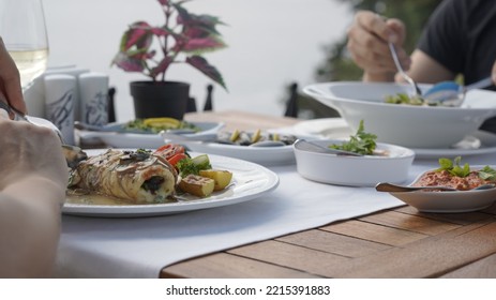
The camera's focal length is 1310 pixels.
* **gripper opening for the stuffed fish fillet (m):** 0.05
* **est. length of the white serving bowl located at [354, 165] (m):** 0.14
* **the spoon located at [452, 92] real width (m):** 0.04
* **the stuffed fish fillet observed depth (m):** 1.49
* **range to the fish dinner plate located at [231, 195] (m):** 1.54
